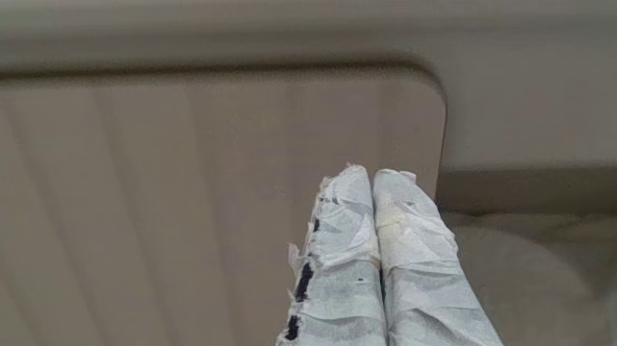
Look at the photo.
farther item, the spot at pixel (46,2) vs the spot at pixel (597,256):
The spot at pixel (597,256).
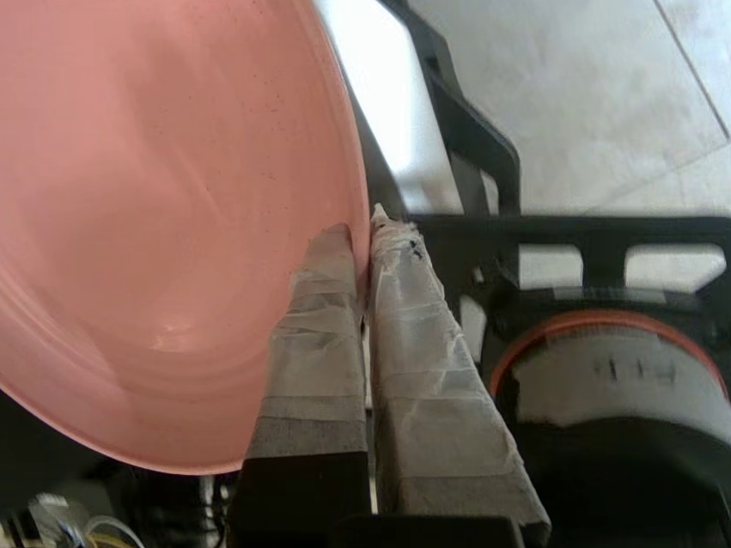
farther item, the spot at pixel (713,332) vs the spot at pixel (31,106):
The spot at pixel (713,332).
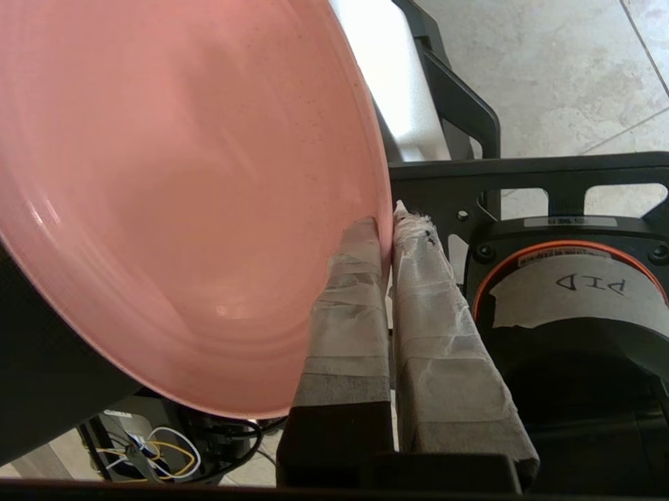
farther item, the spot at pixel (121,104) vs the spot at pixel (403,92):
The spot at pixel (403,92).
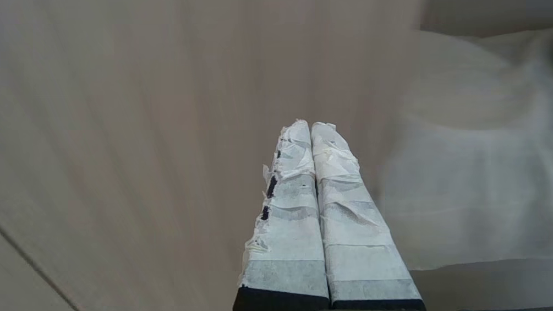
farther item, the spot at pixel (503,253) vs the spot at pixel (187,221):
The spot at pixel (503,253).
